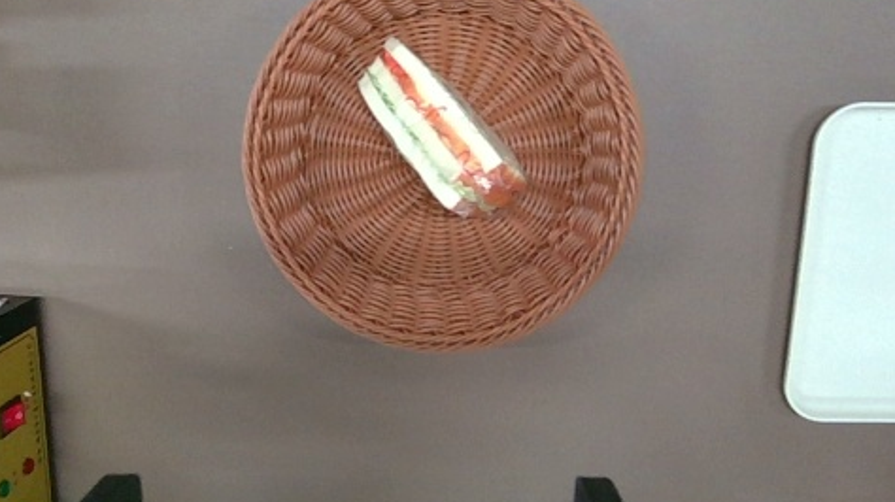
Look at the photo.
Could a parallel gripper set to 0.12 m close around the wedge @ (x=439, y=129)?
yes
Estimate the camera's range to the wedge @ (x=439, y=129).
484 mm
